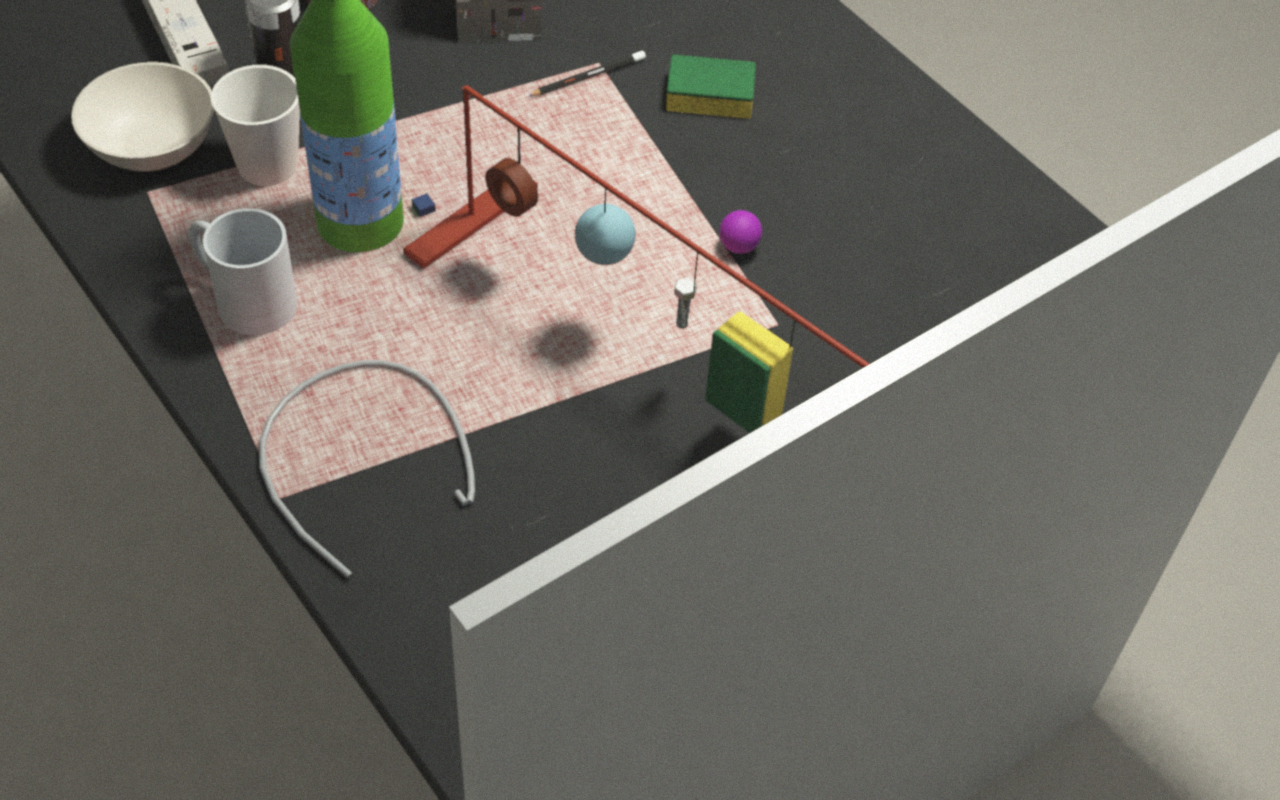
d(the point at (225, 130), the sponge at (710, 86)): 1.7 ft.
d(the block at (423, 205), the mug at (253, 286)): 0.7 ft.
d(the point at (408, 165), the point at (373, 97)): 0.7 ft.
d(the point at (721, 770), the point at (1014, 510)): 1.1 ft.
